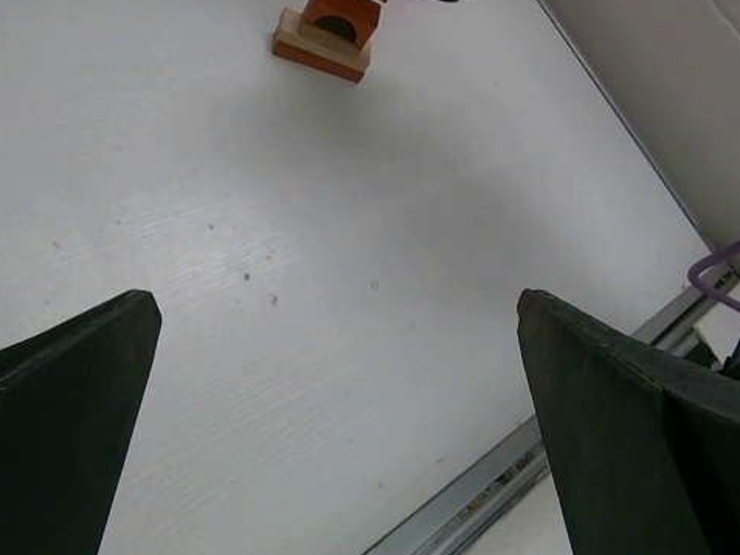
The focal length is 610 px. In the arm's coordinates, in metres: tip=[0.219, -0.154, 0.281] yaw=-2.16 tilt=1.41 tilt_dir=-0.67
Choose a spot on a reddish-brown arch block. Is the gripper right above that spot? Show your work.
Reddish-brown arch block: at (340, 11)
Where the gripper would land: (151, 459)
Gap right in the picture ≈ 0.091 m
Gap up in the picture ≈ 0.363 m
Picture right, in the arm's axes = (cos(yaw), sin(yaw)) = (cos(-2.16), sin(-2.16)) = (-0.556, -0.831)
Picture up, in the arm's axes = (-sin(yaw), cos(yaw)) = (0.831, -0.556)
Move = gap right · picture right + gap up · picture up = 0.091 · (-0.556, -0.831) + 0.363 · (0.831, -0.556) = (0.251, -0.277) m
Goal = tip + move = (0.219, -0.154) + (0.251, -0.277) = (0.470, -0.431) m
Length of the move = √(0.251² + (-0.277)²) = 0.374 m
Lined up (within 0.02 m)? 0.374 ≥ 0.02, so no
